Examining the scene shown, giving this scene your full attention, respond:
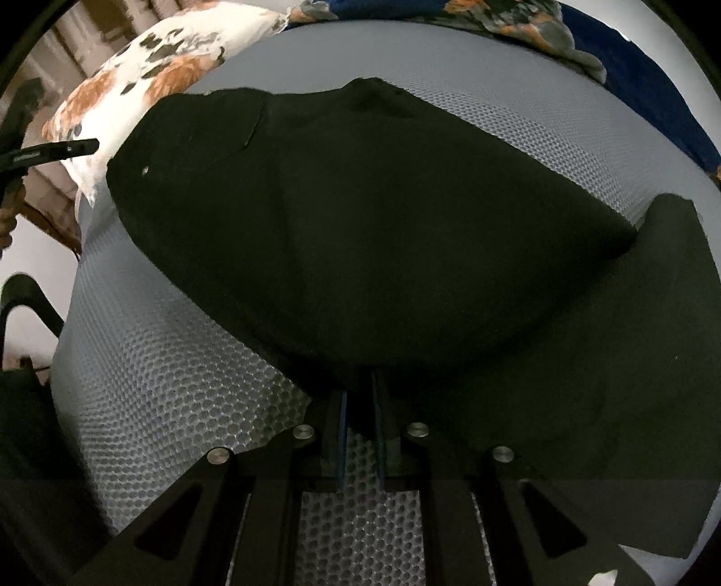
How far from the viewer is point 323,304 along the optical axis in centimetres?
12.7

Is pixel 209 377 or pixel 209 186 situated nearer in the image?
pixel 209 377

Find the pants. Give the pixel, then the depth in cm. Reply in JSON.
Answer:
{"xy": [360, 235], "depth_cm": 13.5}

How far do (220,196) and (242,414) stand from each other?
0.489ft

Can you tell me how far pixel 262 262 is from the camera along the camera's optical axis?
144 mm

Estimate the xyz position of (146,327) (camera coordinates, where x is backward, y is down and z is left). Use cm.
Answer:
(-14.4, 1.4, 14.1)

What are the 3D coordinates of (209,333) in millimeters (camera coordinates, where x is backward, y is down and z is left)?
(-140, 16, 84)

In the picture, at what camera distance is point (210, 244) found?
16.1cm

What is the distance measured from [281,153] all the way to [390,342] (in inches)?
5.78

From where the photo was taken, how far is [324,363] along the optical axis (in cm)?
12.0

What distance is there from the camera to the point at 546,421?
96 millimetres

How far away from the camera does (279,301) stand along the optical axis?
0.135 meters

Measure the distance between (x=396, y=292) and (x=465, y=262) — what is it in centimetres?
3.7

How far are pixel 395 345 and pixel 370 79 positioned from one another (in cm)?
21.3

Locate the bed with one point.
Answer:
(563, 32)

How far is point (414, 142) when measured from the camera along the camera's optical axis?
150mm

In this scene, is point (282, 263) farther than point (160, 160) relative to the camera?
No

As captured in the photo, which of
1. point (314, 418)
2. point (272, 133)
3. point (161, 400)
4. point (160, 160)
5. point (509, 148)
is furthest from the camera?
point (160, 160)

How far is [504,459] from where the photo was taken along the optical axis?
63 millimetres
